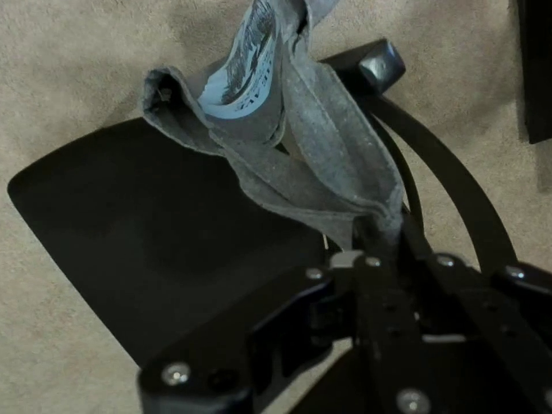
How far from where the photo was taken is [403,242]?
0.15m

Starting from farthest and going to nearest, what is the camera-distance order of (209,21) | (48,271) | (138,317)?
(48,271) > (209,21) > (138,317)

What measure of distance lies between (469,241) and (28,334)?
1407 mm

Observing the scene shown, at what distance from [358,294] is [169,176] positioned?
0.61 metres

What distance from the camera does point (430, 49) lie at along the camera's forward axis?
1.11 m

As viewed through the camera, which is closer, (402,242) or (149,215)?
(402,242)

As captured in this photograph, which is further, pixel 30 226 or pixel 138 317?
pixel 138 317

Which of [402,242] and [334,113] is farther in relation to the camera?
[334,113]

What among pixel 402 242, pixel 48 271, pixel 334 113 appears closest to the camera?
pixel 402 242

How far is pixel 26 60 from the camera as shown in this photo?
106.3 centimetres

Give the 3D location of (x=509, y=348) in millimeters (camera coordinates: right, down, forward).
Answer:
(46, 28, 80)

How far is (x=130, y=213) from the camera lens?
693 millimetres

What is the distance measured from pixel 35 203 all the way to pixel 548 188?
1385 mm

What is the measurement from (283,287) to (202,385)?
3.7cm

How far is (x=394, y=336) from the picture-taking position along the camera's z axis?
86mm

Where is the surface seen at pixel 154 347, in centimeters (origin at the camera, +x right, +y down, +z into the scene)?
(-22.1, 25.9, 79.7)

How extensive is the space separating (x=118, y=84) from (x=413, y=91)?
777mm

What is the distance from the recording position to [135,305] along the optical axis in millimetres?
753

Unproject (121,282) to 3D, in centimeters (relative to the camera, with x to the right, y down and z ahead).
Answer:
(-25.8, 12.7, 73.2)

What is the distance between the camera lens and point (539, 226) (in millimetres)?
1335

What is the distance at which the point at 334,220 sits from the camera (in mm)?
171

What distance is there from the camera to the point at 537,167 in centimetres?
125.5

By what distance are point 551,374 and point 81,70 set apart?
1.19m
